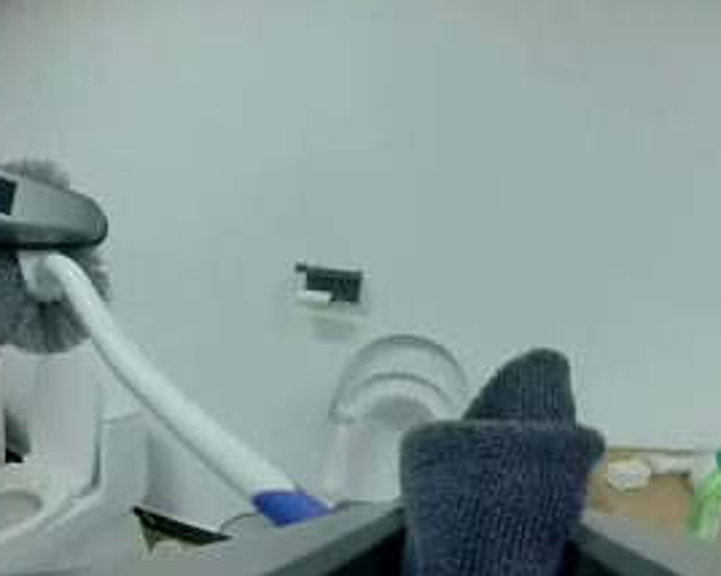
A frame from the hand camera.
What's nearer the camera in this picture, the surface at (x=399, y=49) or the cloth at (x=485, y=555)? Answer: The cloth at (x=485, y=555).
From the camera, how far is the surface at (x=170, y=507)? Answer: 4.7 feet.
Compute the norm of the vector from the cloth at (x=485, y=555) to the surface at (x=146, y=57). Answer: 5.7 feet.
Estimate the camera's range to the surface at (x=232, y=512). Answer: 4.5 feet.
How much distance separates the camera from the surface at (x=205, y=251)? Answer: 4.3 feet.
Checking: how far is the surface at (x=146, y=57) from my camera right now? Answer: 4.4 feet.
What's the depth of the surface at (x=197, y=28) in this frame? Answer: 4.2 feet.
